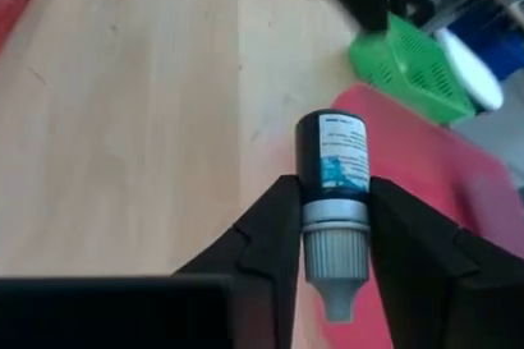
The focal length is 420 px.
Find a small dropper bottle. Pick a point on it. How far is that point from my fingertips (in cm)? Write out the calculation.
Where the fingertips would meet: pixel (330, 193), depth ~ 10.9 cm
Small dropper bottle: pixel (330, 196), depth ~ 9.4 cm
Forward = object depth - fingertip depth = 9.4 - 10.9 = -1.5 cm
Right of the fingertips ~ -0.2 cm
Down from the fingertips ~ -0.2 cm
Straight-line distance = sqrt(forward**2 + right**2 + down**2) = sqrt((-1.5)**2 + (-0.2)**2 + (-0.2)**2) = 1.5 cm
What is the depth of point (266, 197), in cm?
9.1
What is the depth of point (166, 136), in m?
0.258
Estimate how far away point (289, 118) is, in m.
0.352
